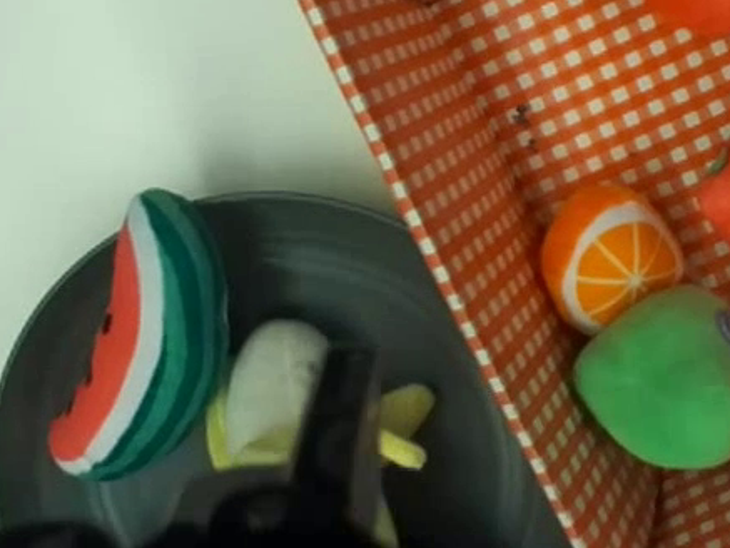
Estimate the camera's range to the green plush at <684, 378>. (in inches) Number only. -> 16.5
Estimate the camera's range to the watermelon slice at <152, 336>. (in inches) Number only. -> 18.3
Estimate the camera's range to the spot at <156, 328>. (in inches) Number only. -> 18.3
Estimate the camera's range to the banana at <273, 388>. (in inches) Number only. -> 18.9
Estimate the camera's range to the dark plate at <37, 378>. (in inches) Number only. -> 21.0
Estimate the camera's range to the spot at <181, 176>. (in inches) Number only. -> 21.1
